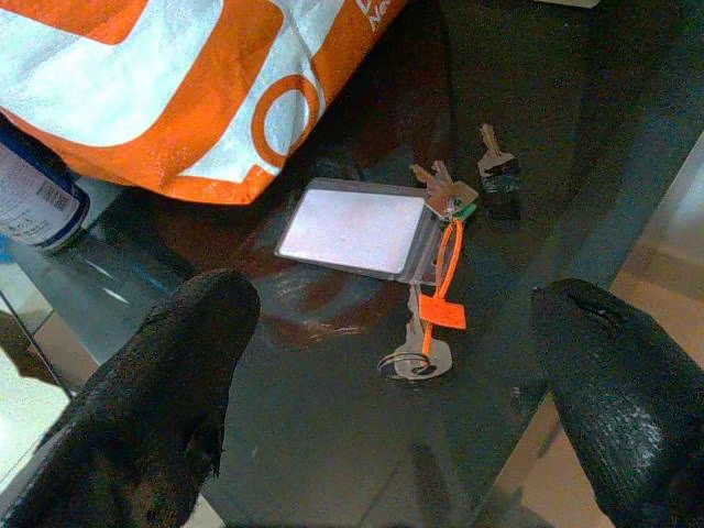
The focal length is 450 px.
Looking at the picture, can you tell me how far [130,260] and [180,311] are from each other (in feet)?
0.99

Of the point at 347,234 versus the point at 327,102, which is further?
the point at 327,102

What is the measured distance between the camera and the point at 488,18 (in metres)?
0.33

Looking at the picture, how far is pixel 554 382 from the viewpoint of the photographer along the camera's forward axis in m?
0.09

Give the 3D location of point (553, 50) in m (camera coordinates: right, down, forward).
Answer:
(0.132, -0.143, 0.297)

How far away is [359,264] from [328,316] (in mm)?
35

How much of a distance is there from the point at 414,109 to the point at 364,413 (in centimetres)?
20.5

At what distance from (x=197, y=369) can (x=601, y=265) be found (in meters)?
0.21

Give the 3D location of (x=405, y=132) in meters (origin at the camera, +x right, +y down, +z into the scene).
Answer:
(0.034, -0.089, 0.303)

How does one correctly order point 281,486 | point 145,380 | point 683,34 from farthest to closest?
point 683,34
point 281,486
point 145,380

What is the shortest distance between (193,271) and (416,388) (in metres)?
0.18

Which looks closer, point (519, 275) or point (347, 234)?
point (519, 275)

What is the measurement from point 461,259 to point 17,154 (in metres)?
0.32

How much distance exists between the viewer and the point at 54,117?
24.0 centimetres

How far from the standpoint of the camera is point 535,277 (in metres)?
0.23

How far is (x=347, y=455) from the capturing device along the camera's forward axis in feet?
0.71

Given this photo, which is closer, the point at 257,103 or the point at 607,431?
the point at 607,431

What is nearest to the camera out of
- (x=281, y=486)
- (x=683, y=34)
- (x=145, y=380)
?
(x=145, y=380)

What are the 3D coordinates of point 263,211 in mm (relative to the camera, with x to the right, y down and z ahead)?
(-64, -36, 312)

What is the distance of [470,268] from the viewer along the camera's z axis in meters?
0.24

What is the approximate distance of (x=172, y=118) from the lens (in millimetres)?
250

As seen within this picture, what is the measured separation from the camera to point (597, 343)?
75 millimetres

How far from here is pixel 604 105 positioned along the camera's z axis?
264 mm
